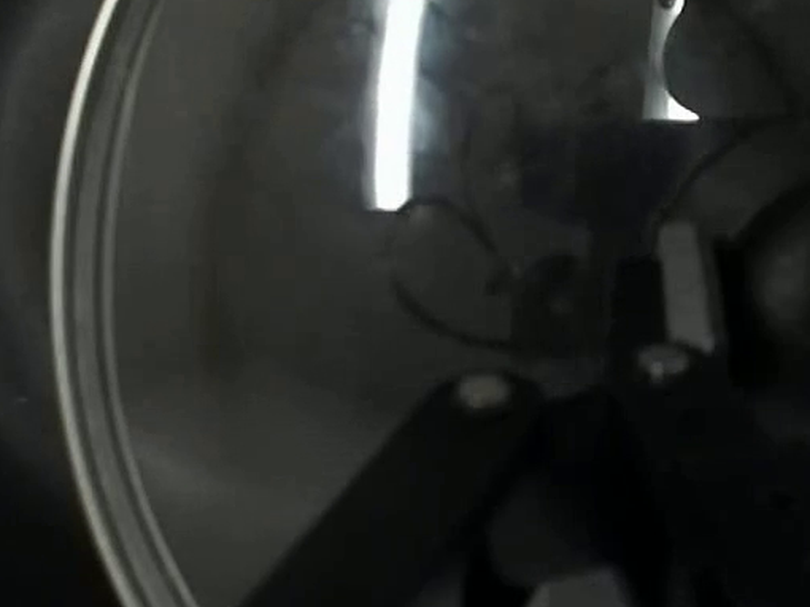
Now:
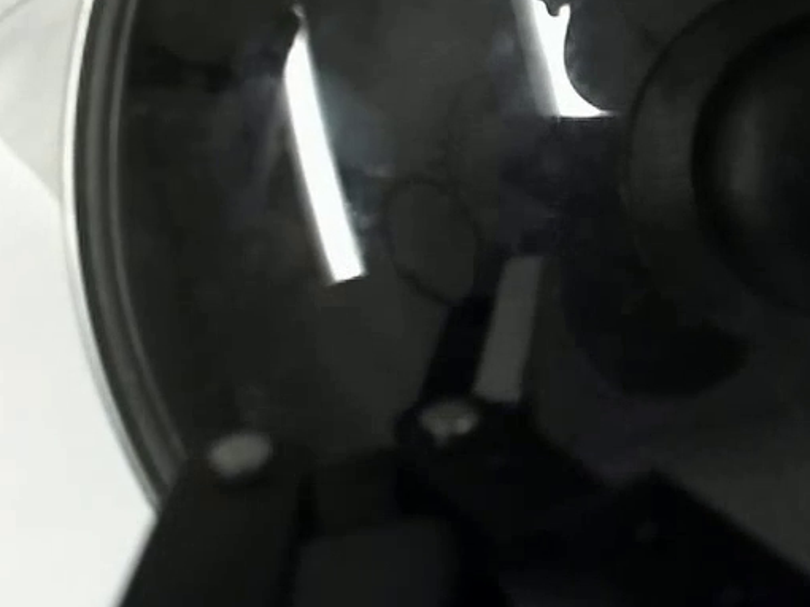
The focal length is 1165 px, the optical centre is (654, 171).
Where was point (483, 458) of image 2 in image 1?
on the gripper
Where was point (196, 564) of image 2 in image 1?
on the gripper
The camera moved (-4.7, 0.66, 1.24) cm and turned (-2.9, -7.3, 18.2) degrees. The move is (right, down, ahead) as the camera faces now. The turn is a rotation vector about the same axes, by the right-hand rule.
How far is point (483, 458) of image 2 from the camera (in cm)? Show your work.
Match in image 1: it moves with the camera, so can't triangulate
Depth by eye ≈ 11.0 cm
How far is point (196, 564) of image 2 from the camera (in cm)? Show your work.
Match in image 1: it moves with the camera, so can't triangulate
Depth by eye ≈ 9.4 cm
